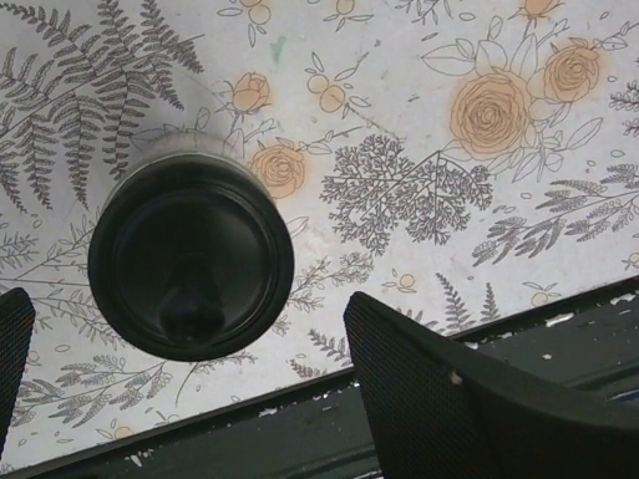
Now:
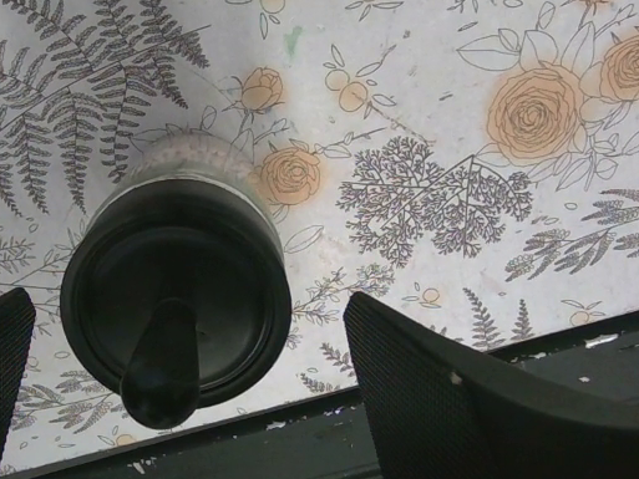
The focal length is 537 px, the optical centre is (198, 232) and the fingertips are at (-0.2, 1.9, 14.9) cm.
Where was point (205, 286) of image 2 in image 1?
[217, 245]
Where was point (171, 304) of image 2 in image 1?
[189, 258]
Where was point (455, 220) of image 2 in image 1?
[426, 210]
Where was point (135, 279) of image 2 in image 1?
[156, 236]
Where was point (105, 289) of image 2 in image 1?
[129, 246]
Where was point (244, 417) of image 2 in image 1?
[237, 406]
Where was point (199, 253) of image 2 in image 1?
[213, 212]
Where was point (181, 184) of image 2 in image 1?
[192, 158]
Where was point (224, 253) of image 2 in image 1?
[235, 211]
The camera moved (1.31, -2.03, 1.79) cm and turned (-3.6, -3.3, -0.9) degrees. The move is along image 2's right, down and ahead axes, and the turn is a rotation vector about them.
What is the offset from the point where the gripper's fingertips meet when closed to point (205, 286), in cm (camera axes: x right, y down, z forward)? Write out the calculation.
In image 1: (217, 245)
Lens distortion: small
With the camera's turn undone = (217, 245) rotated by (3.6, 3.3, 0.9) degrees = (248, 212)
Shift in y = 212 - 286 = -74 px
Pixels from centre = 212 - 232 = -20 px
Depth = (focal length · move down - pixels from centre · move ahead) / shift = (537 · (-2.03) - (-20) · 1.79) / (-74) = (-1090.11 - (-35.8)) / (-74) = -1054.31 / (-74) = 14.2 cm
Right of the camera = (x - centre x) · depth / focal length = (205 - 198) · 14.2 / 537 = 0.2 cm
Down from the camera = (y - centre y) · depth / focal length = (286 - 232) · 14.2 / 537 = 1.4 cm
From the fingertips = (right, down, depth) - fingertips = (0.2, 1.4, 14.2) - (-0.2, 1.9, 14.9) = (0.4, -0.5, -0.7) cm
Between the fingers? yes
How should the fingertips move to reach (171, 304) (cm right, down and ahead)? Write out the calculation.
In image 1: (189, 258)
Lens distortion: small
With the camera's turn undone = (189, 258) rotated by (3.6, 3.3, 0.9) degrees = (220, 224)
Shift in y = 224 - 304 = -80 px
Pixels from centre = 224 - 232 = -8 px
Depth = (focal length · move down - pixels from centre · move ahead) / shift = (537 · (-2.03) - (-8) · 1.79) / (-80) = (-1090.11 - (-14.32)) / (-80) = -1075.79 / (-80) = 13.4 cm
Right of the camera = (x - centre x) · depth / focal length = (171 - 198) · 13.4 / 537 = -0.7 cm
Down from the camera = (y - centre y) · depth / focal length = (304 - 232) · 13.4 / 537 = 1.8 cm
From the fingertips = (right, down, depth) - fingertips = (-0.7, 1.8, 13.4) - (-0.2, 1.9, 14.9) = (-0.5, -0.1, -1.5) cm
Between the fingers? maybe
